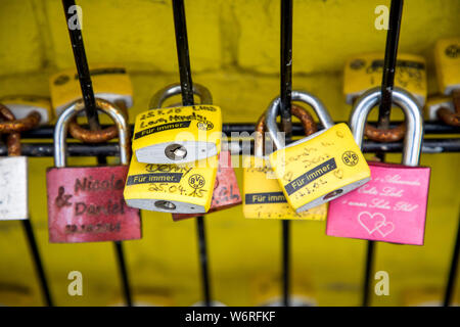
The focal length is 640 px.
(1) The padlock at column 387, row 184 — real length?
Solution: That's around 2.5 inches.
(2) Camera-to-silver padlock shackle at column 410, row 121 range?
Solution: It's about 10.5 inches away.
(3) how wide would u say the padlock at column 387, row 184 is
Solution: About 1.6 inches, judging by the image.
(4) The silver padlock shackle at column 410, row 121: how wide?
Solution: Around 1.2 inches, I'd say.
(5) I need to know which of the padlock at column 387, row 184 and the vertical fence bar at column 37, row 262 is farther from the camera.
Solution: It's the vertical fence bar.
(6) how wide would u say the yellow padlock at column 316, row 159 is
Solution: It's about 1.4 inches across.
